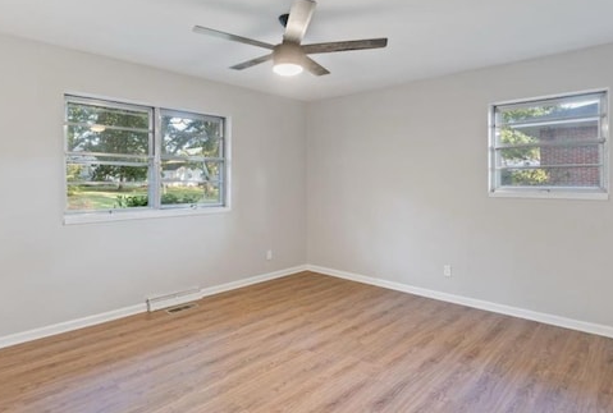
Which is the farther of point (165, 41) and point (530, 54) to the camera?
point (530, 54)

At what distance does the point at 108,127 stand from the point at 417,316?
352 centimetres

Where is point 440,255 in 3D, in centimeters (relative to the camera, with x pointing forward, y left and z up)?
(456, -147, -54)

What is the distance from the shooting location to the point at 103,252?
355 cm

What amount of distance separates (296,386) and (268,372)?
0.86 ft

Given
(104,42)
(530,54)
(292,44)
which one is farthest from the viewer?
(530,54)

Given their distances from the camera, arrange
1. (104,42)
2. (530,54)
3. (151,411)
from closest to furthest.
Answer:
(151,411) < (104,42) < (530,54)

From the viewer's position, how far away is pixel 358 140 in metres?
5.20

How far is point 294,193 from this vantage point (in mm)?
5607

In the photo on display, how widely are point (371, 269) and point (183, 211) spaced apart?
247cm

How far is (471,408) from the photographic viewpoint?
2.44 metres

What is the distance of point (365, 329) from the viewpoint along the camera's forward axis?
3.61 metres

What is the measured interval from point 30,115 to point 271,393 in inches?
113

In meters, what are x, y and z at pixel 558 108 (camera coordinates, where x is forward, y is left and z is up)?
(3.91, -2.34, 0.93)

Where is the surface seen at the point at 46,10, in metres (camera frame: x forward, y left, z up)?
(2.55, 1.80, 1.36)

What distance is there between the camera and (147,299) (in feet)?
12.7

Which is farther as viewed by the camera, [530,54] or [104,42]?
[530,54]

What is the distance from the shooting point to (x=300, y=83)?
463 centimetres

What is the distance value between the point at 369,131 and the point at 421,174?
0.90 m

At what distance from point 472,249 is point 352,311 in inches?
56.3

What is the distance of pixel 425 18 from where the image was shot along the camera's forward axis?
290cm

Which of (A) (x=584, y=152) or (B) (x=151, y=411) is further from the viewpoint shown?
(A) (x=584, y=152)

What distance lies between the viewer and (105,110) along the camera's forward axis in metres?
3.61
